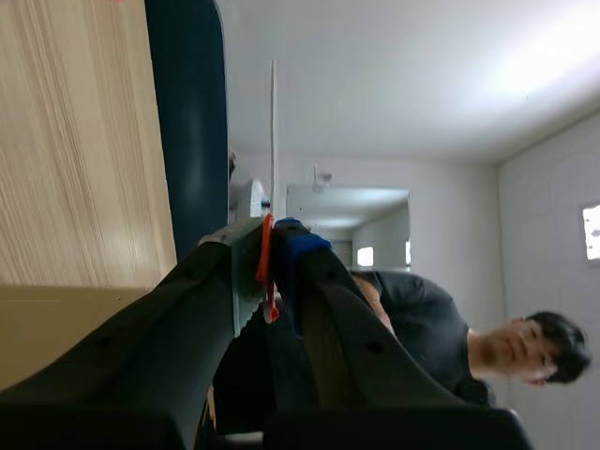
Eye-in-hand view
> Depth of the spot at <249, 172> from the viewer? [metres]
2.71
> From the camera, how far is the spot at <487, 324>? [metres]
2.64
> How far off is the spot at <475, 377> from whoever took this picture? [metres]
1.02
